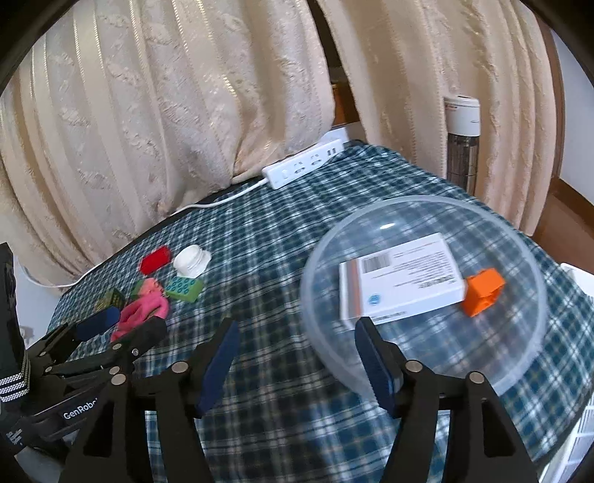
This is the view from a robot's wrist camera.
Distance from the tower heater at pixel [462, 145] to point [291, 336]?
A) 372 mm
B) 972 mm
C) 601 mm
C
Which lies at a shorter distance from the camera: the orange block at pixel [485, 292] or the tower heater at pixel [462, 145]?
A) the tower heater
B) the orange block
B
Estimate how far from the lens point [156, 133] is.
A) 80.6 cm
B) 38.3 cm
B
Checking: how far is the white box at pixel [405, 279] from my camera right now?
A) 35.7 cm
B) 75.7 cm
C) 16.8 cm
C
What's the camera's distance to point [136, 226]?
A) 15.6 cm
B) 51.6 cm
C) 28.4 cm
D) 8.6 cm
B
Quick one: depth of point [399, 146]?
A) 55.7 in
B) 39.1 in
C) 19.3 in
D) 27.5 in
C
